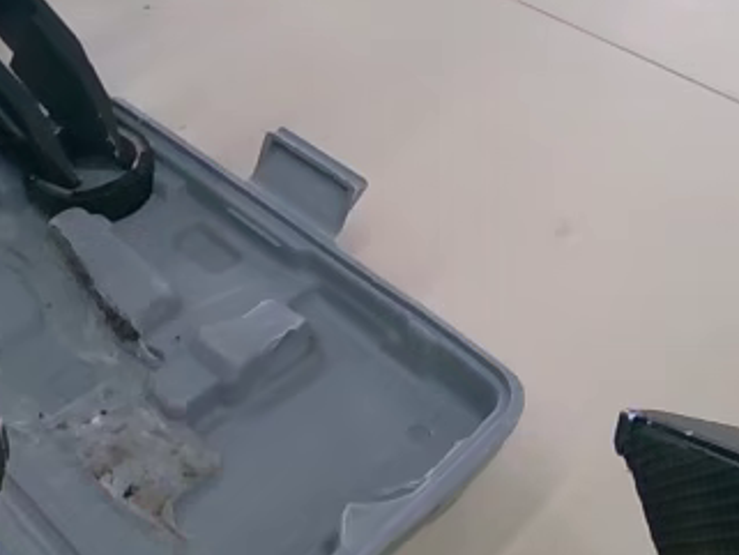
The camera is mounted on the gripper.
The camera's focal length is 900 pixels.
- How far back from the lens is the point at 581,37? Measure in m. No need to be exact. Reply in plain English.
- About 0.42m from the camera.
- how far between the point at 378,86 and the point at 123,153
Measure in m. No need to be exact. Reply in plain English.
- About 0.12m apart.
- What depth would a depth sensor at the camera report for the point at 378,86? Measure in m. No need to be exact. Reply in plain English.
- About 0.38m.
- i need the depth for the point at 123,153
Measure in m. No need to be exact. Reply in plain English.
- 0.31m, roughly.
